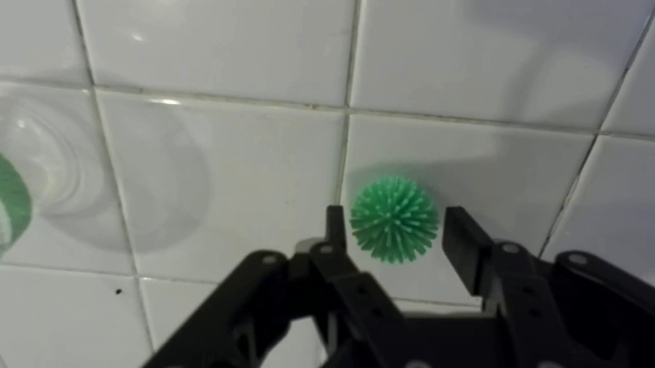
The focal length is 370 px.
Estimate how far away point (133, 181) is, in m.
0.189
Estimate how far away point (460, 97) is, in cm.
16.1
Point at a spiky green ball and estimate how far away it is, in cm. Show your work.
Position in the image: (394, 220)
Edge pixels: (359, 195), (431, 246)
Size in pixels = sqrt((431 - 359)^2 + (246 - 195)^2) = 88 px
Actual size ≈ 4.0 cm
Distance = focal length * actual size / size in pixels = 370 * 4.0 / 88 = 16.8 cm
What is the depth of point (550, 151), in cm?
17.1
